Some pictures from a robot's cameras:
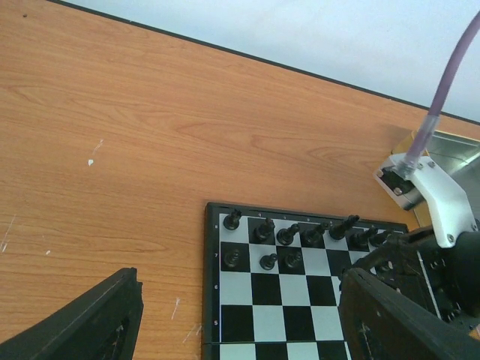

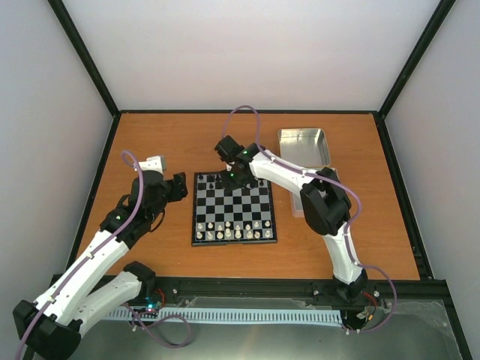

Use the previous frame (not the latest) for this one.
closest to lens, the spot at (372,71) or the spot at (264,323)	the spot at (264,323)
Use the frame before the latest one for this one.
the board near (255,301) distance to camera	0.29 metres
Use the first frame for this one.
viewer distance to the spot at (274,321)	0.28 metres
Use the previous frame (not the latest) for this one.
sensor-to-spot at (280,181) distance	0.40 metres
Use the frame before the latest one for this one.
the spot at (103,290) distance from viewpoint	0.08 metres
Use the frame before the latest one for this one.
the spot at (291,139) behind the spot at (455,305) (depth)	0.26 metres
